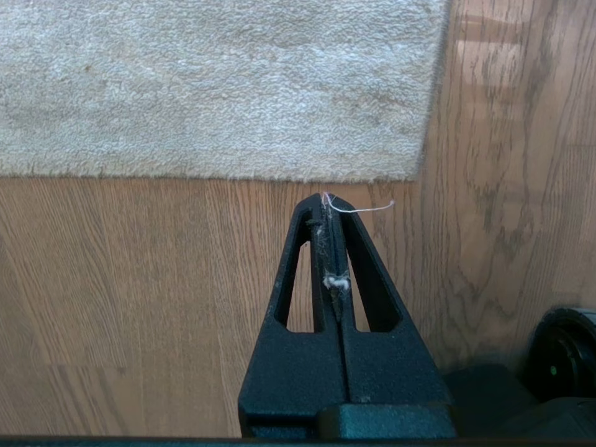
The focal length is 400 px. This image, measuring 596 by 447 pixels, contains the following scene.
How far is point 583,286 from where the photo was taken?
494 mm

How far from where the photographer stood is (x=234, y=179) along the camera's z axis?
1.463 ft

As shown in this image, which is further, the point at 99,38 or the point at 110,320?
the point at 110,320

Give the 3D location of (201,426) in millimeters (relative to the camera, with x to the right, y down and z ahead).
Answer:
(-150, 314, 606)

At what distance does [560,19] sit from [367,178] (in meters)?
0.228

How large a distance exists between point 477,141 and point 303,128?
18.5 cm

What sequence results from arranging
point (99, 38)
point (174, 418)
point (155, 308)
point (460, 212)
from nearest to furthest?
1. point (99, 38)
2. point (460, 212)
3. point (155, 308)
4. point (174, 418)

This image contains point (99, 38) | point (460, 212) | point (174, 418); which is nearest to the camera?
point (99, 38)

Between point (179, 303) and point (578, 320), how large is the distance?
1.539 feet

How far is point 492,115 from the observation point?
0.416 metres

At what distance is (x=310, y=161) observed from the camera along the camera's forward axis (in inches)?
16.39

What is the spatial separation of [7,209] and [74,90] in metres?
0.187

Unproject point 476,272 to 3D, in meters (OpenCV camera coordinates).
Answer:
(0.216, 0.061, 0.489)

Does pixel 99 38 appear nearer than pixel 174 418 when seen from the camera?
Yes

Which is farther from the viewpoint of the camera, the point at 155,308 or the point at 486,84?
the point at 155,308

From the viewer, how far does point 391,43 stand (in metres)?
0.379

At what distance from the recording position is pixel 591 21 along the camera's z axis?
0.379 metres

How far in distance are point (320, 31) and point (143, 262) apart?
1.097 ft

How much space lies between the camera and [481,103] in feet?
1.348

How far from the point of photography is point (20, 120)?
420 mm

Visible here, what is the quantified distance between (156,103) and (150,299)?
0.828 ft

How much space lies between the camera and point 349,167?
418 mm

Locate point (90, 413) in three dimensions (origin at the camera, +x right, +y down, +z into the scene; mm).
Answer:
(-325, 297, 607)
